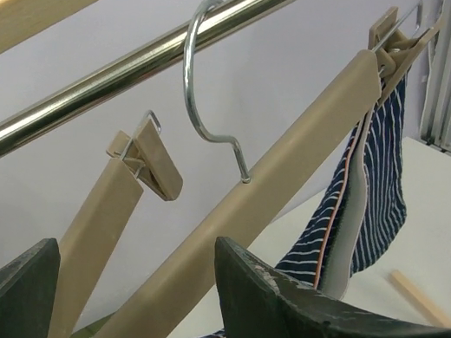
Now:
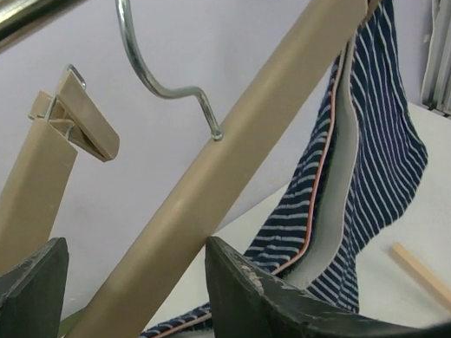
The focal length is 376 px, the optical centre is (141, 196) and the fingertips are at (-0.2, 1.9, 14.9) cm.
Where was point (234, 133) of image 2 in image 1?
[261, 178]
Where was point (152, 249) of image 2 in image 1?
[184, 264]
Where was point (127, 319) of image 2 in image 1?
[153, 324]
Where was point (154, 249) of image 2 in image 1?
[185, 264]
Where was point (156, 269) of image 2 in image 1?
[184, 284]
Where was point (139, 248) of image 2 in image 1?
[173, 262]
